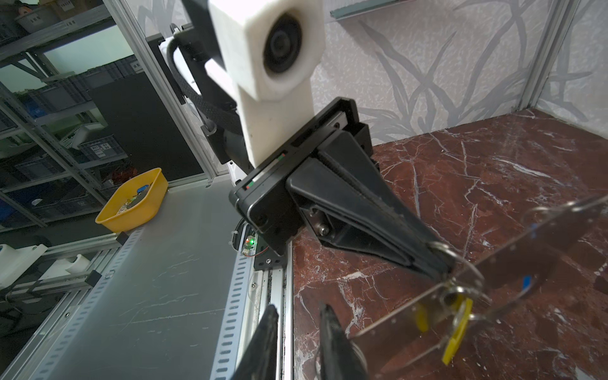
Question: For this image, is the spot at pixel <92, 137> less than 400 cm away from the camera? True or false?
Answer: true

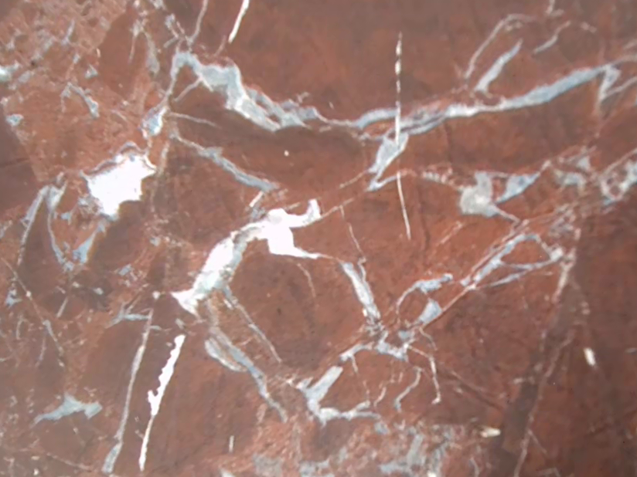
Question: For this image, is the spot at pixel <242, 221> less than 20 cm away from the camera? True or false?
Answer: true

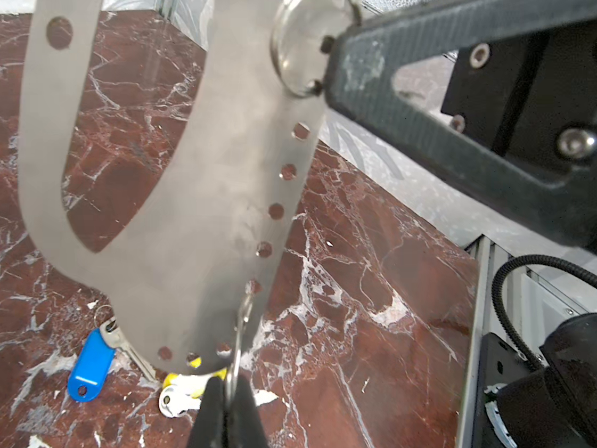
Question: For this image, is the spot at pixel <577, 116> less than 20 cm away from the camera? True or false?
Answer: true

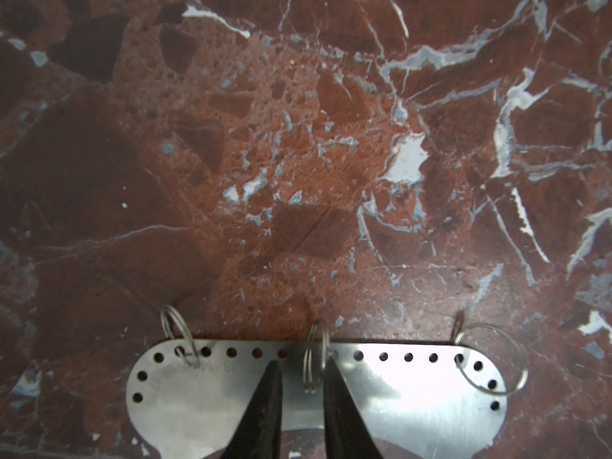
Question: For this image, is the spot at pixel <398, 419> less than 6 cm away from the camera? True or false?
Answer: false

